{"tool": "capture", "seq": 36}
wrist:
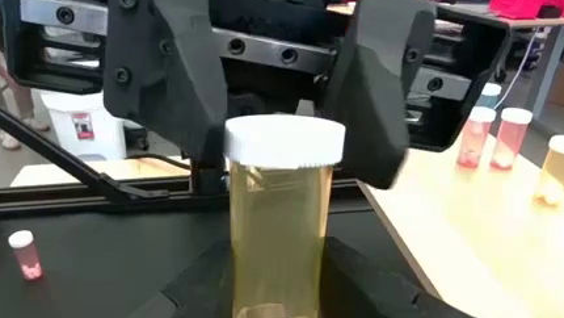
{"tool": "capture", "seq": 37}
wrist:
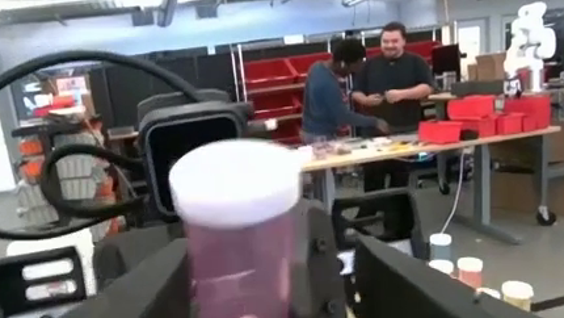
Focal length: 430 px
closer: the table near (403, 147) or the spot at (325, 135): The table near (403, 147)
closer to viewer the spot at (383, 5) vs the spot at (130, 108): The spot at (130, 108)
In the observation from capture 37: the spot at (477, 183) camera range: 339.6cm
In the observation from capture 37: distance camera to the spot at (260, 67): 479.1cm
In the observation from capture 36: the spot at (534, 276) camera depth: 33.8cm
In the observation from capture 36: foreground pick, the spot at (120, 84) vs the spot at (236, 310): The spot at (236, 310)
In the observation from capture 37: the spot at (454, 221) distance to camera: 360.8cm
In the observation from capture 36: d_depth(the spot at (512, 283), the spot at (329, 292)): 23.7cm
